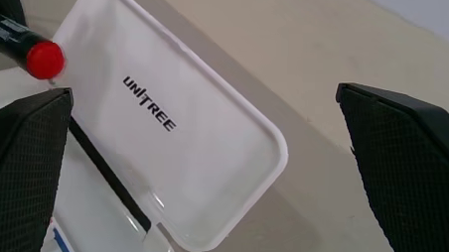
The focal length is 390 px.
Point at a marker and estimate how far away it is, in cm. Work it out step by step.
Location: (35, 54)
Edges: (5, 54), (20, 25)
Span in pixels = √((20 - 5)² + (54 - 25)²) = 33 px
Physical span ≈ 1.9 cm
Distance = focal length · physical span / span in pixels = 390 · 1.9 / 33 = 22.5 cm
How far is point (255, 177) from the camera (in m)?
0.23
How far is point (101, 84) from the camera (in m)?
0.29
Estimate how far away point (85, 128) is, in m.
0.30
